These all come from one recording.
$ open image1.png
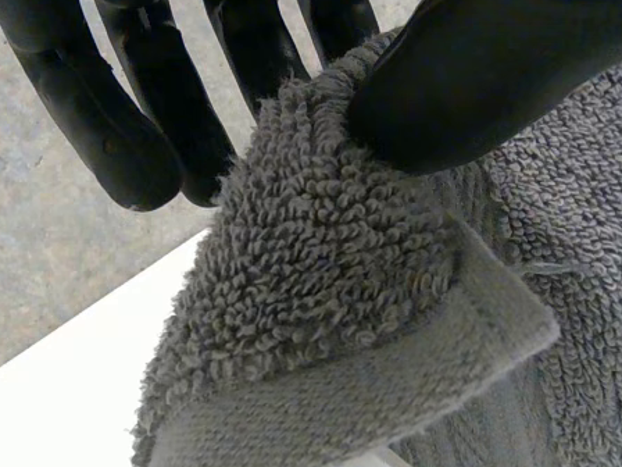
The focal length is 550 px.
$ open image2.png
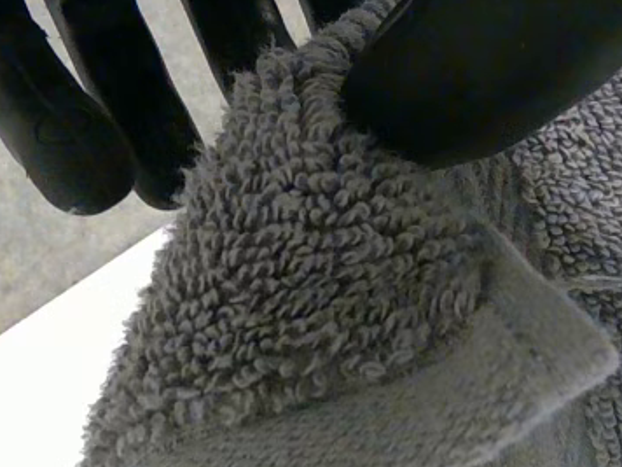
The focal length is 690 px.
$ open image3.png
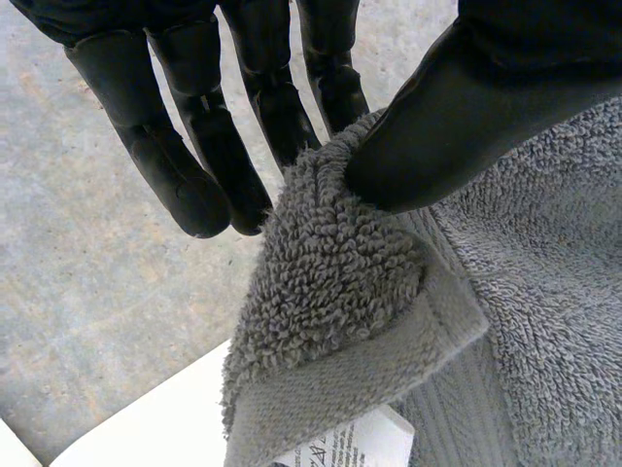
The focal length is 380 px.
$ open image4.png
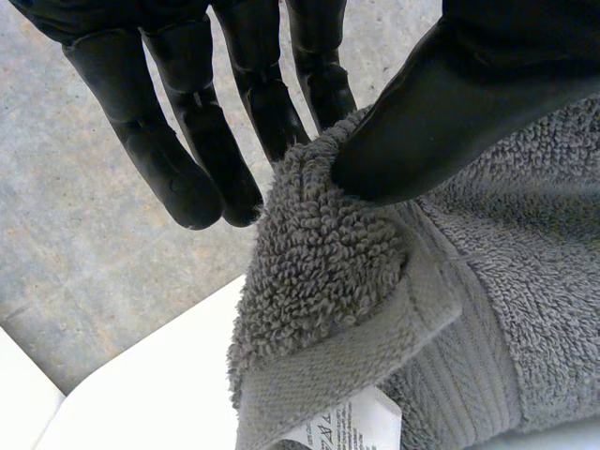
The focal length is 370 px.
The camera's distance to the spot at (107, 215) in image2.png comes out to 0.578 meters.
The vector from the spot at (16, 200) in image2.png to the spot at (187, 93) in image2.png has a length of 0.169 meters.
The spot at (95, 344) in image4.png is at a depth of 0.555 meters.
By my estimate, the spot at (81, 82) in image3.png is 0.503 meters from the camera.
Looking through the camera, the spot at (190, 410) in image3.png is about 0.460 meters away.
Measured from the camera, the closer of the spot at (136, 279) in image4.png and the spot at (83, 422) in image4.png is the spot at (83, 422) in image4.png.
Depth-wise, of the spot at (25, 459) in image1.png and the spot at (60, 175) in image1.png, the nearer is the spot at (25, 459) in image1.png.
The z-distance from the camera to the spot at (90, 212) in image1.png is 0.552 meters.
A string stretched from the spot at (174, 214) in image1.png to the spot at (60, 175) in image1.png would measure 0.121 meters.
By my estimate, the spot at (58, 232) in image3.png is 0.510 meters from the camera.
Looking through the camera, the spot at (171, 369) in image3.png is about 0.563 meters away.
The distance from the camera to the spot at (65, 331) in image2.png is 0.502 meters.
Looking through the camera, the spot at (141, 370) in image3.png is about 0.552 meters away.
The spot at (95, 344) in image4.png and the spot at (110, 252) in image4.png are 0.145 meters apart.
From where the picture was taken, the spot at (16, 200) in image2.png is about 0.545 meters away.
